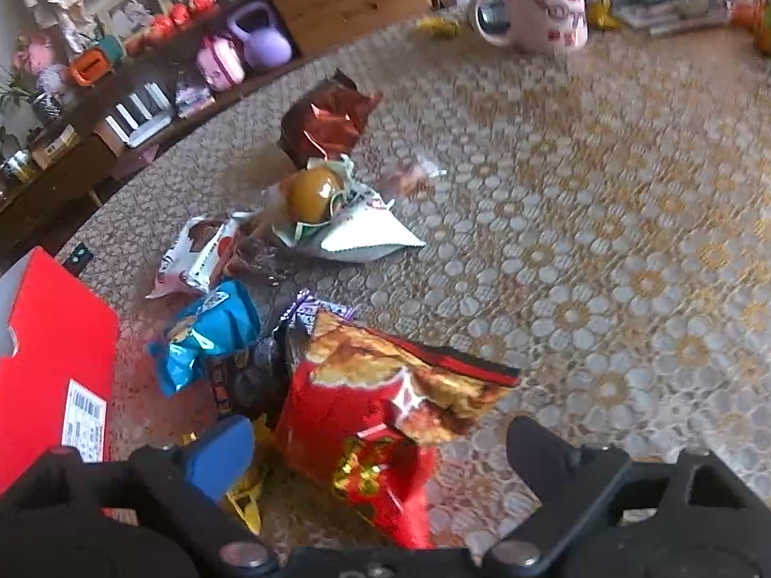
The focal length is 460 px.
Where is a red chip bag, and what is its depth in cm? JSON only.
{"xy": [373, 402], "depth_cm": 16.7}
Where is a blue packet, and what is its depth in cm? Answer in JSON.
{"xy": [222, 324], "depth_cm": 27.3}
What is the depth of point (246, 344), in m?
0.270
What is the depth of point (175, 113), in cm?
157.7
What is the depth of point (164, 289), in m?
0.341
